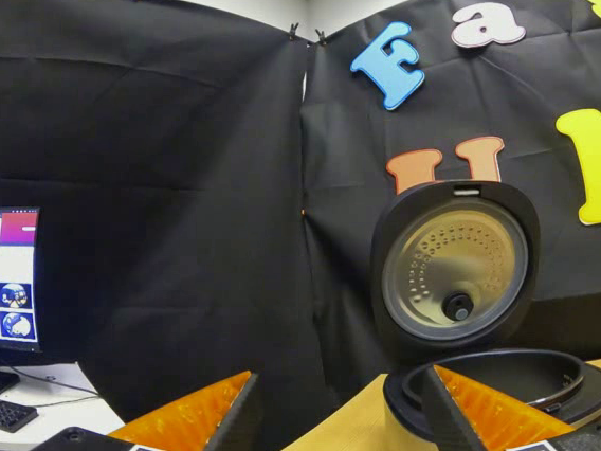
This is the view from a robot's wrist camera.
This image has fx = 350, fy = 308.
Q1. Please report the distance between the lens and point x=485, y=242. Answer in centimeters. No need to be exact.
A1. 37 centimeters

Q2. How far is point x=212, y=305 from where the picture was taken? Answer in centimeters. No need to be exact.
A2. 83 centimeters

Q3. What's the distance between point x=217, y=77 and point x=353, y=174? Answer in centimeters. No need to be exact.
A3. 54 centimeters

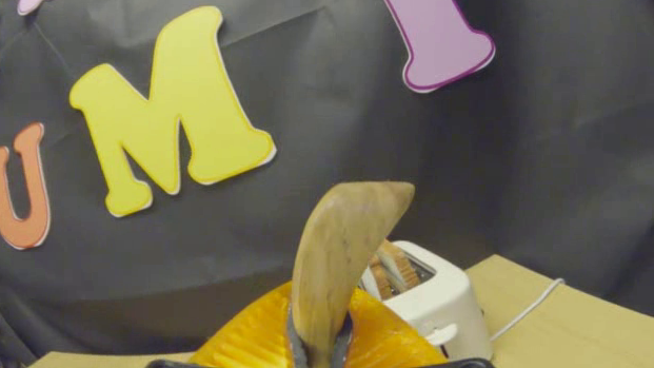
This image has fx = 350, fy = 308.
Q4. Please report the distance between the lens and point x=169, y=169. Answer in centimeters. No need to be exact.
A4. 52 centimeters

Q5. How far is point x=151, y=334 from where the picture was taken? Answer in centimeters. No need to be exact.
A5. 58 centimeters

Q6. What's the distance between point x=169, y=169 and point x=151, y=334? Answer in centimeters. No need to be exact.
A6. 42 centimeters

